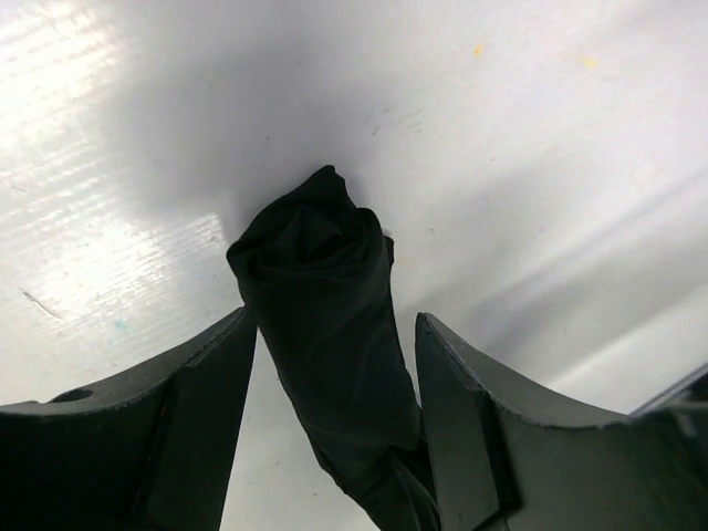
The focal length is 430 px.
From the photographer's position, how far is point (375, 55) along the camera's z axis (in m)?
0.18

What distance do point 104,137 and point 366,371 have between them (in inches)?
5.84

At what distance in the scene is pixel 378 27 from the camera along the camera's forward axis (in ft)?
0.58

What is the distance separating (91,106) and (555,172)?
23.3cm

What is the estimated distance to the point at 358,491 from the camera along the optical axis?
0.907 feet

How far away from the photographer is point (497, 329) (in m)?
0.30

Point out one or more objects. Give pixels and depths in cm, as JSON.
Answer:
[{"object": "black t-shirt", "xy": [322, 288], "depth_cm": 17.4}]

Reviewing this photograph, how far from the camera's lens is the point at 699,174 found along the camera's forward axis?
0.990 ft

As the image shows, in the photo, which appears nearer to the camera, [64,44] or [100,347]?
[64,44]

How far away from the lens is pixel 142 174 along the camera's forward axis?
0.555ft

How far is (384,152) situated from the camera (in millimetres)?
204

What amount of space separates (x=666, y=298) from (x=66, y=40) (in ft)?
1.43

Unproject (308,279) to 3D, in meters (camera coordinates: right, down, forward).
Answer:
(-0.017, 0.004, 0.170)

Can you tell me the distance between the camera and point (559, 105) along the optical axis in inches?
9.04

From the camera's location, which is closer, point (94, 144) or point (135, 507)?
point (135, 507)

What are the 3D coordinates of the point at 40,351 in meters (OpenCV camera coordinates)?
(-0.136, 0.036, 0.186)

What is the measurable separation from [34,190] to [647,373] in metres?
0.50

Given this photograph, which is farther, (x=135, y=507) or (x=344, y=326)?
(x=344, y=326)
